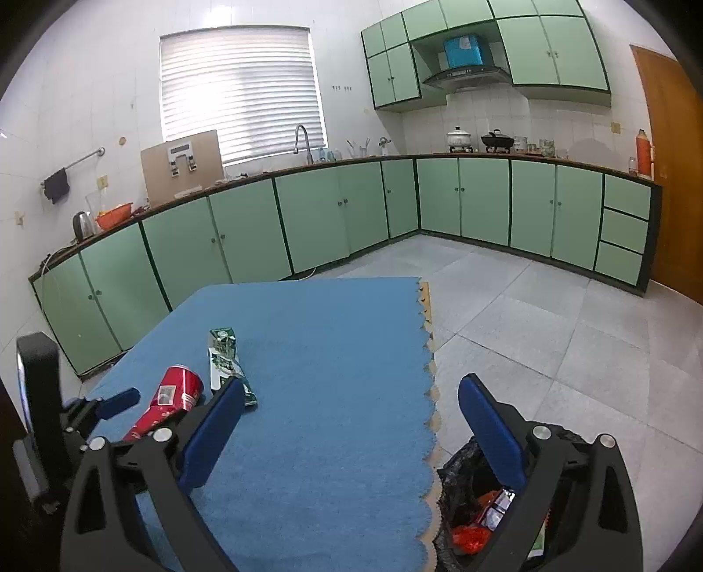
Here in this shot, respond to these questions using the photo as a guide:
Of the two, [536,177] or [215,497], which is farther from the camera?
[536,177]

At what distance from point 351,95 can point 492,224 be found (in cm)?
186.4

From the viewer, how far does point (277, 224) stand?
165.9 centimetres

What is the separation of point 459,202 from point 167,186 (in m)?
2.202

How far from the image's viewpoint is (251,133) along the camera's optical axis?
1.780 metres

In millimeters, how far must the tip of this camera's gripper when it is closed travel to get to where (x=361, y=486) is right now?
128

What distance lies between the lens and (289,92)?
5.947 ft

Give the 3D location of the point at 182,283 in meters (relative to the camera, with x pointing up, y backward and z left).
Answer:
(0.097, -1.390, 1.011)

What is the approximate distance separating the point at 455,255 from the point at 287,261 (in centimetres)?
124.1

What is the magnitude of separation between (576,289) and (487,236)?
89.4 centimetres

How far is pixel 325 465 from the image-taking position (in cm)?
20.5

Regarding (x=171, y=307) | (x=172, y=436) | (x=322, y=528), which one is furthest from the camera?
(x=171, y=307)

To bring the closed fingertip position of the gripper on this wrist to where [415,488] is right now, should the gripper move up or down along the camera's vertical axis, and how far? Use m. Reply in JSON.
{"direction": "down", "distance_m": 0.113}

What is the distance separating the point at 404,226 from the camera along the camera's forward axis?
2.380 m

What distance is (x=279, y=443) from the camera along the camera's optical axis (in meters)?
0.229

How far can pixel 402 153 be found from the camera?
9.030 feet

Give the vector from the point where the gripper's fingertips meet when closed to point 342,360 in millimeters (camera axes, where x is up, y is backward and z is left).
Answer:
(-38, -199, 12)

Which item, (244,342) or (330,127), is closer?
(244,342)

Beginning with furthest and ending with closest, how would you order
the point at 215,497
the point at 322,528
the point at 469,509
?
the point at 469,509, the point at 215,497, the point at 322,528

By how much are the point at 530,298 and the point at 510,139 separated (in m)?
1.329

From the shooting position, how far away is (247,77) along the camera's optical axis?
60.93 inches

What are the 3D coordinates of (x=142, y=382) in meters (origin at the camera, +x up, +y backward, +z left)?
(-0.132, -0.322, 0.337)

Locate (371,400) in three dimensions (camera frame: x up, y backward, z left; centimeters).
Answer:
(-10.4, -26.5, -2.0)

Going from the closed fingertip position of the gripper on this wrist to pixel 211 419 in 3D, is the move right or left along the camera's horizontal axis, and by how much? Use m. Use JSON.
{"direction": "left", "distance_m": 0.049}

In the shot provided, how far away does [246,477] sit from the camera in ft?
0.640

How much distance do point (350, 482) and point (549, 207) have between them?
6.605ft

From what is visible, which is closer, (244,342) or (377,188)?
(244,342)
